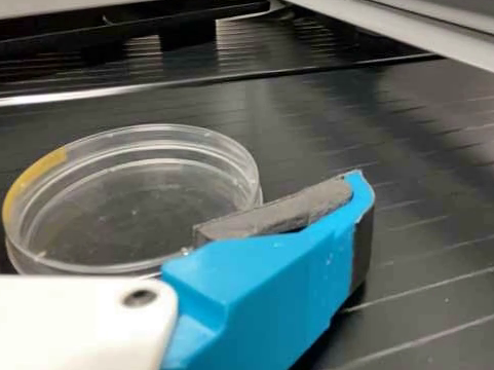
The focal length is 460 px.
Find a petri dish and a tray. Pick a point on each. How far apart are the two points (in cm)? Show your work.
Petri dish: at (131, 196), depth ≈ 20.4 cm
Tray: at (459, 196), depth ≈ 21.4 cm
Difference across the image ≈ 14.8 cm
Depth difference = 21.4 - 20.4 = 1.0 cm
Total distance = sqrt(difference across the image^2 + depth difference^2) = sqrt(14.8^2 + 1.0^2) = 14.8 cm
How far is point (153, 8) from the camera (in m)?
0.39
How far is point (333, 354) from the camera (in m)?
0.14
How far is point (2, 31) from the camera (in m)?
0.32
